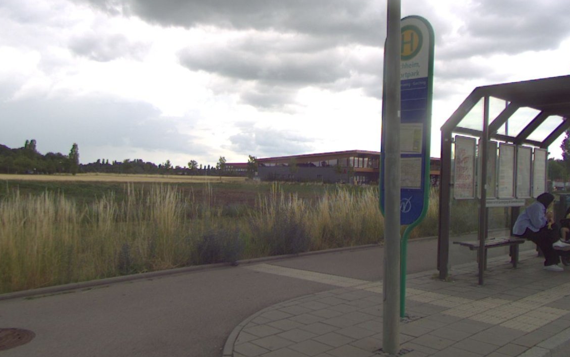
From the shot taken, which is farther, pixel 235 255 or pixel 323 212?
pixel 323 212

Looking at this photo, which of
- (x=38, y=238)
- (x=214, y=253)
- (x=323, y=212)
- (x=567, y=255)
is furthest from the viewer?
(x=323, y=212)

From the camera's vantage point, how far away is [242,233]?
9583 millimetres

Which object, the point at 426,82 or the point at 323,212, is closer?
the point at 426,82

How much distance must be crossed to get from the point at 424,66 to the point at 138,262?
508 cm

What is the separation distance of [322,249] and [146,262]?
141 inches

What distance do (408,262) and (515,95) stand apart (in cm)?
300

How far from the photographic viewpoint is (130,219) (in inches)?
311

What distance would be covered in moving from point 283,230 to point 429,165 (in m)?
4.74

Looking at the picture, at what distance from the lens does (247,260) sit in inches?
335

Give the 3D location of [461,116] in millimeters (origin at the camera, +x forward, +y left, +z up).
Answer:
(7195, -2457, 821)

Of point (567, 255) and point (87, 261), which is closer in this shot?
point (87, 261)

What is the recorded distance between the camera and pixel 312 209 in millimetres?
10444

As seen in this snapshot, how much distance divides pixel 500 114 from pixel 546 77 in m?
1.66

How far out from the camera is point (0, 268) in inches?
253

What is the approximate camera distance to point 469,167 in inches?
295

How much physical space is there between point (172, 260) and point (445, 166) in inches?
177

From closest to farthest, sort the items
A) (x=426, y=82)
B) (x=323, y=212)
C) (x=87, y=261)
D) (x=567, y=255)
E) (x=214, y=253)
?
1. (x=426, y=82)
2. (x=87, y=261)
3. (x=214, y=253)
4. (x=567, y=255)
5. (x=323, y=212)

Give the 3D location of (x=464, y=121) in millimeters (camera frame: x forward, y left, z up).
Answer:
(7344, -2536, 772)

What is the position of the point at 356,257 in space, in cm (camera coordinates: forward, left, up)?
(899, -124, -136)

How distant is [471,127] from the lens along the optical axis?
7743 millimetres

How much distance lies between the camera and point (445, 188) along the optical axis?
7.25 m

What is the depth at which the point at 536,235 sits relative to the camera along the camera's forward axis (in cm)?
832
